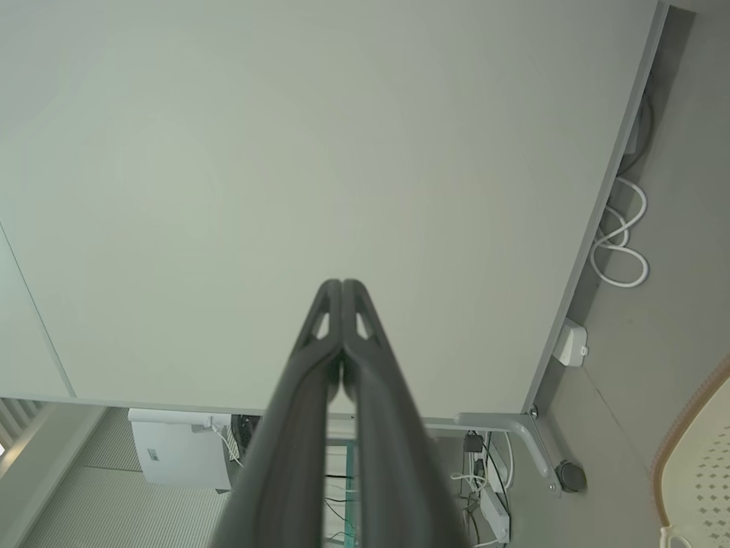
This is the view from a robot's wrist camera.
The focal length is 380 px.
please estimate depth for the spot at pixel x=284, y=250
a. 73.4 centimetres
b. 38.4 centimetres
a
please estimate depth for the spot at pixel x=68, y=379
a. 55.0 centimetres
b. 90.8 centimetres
b
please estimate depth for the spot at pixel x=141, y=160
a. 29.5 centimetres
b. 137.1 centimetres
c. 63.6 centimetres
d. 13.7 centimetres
c
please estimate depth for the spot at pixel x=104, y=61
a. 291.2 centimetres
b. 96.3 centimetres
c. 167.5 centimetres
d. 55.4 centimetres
d
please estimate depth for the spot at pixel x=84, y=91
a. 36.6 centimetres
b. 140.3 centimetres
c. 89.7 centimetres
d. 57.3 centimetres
d
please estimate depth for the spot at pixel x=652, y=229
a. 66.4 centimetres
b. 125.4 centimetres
a
